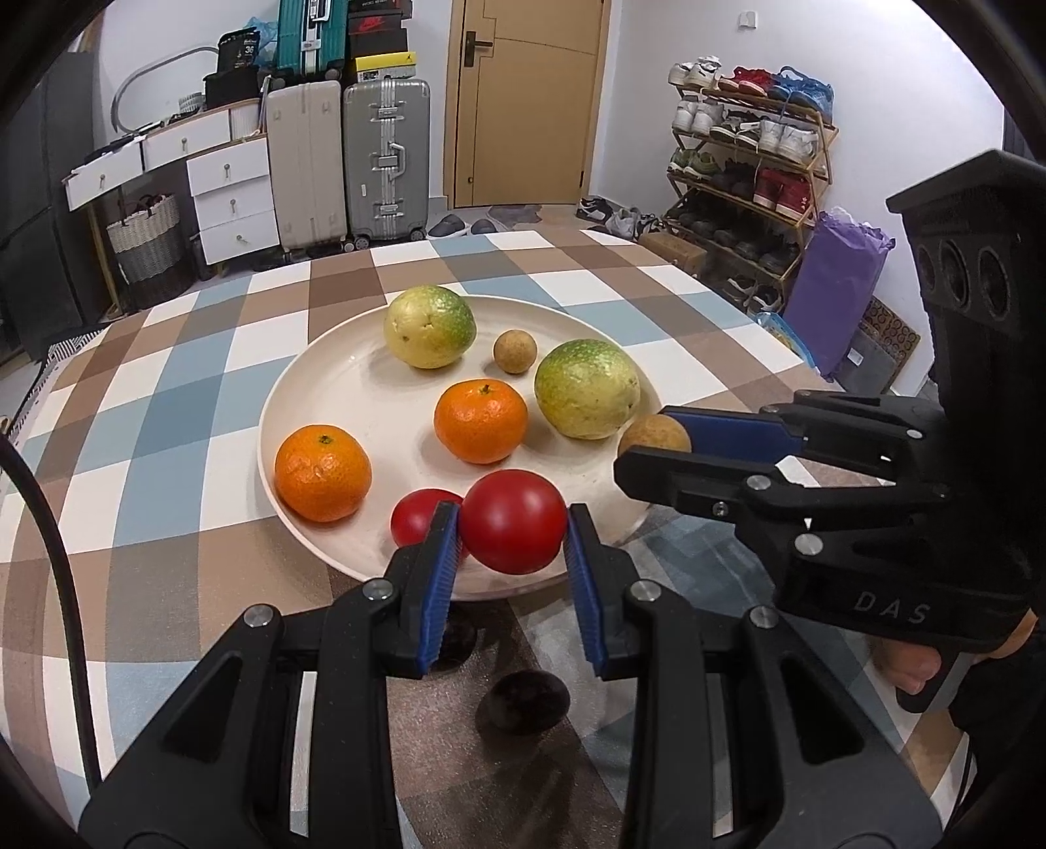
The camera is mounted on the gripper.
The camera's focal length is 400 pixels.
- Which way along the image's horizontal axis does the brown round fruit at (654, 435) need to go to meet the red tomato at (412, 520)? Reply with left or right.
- left
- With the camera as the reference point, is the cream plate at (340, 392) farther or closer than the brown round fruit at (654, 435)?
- farther
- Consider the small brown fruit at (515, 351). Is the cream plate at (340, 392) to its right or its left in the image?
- left
